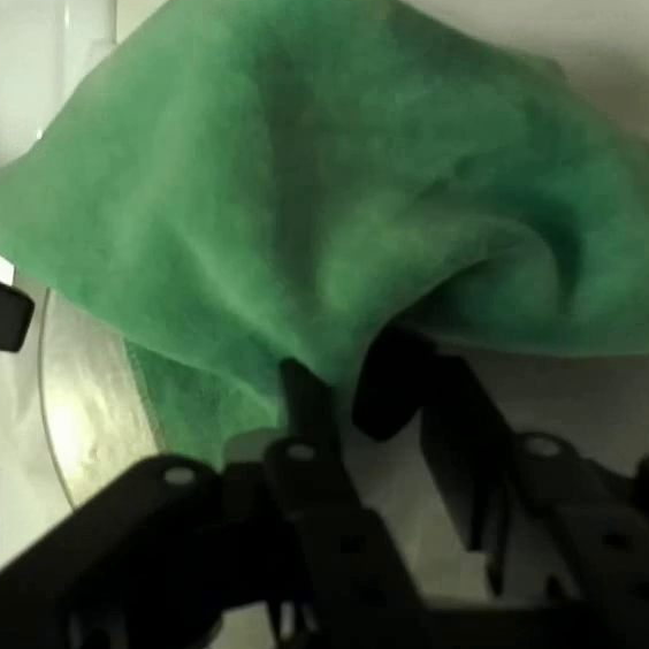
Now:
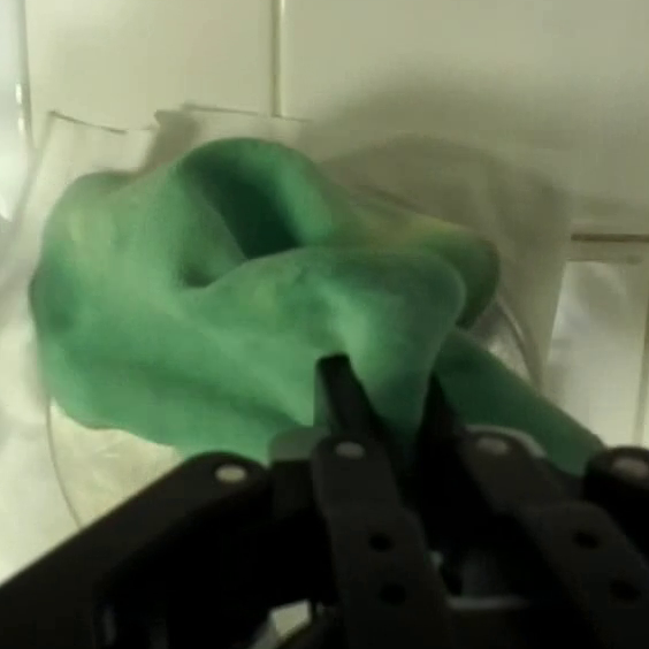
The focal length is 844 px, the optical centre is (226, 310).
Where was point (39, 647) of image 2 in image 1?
on the gripper
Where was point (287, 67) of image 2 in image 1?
hidden
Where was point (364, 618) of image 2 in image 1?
on the gripper
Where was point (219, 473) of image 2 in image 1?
on the gripper
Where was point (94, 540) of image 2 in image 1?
on the gripper
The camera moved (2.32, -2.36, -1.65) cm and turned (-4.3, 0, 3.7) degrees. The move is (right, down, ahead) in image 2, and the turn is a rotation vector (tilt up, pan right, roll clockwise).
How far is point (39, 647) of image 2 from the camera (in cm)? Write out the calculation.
In image 1: it moves with the camera, so can't triangulate
Depth ≈ 8.8 cm
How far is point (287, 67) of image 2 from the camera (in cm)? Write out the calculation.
In image 1: hidden, so can't triangulate
Depth ≈ 26.1 cm
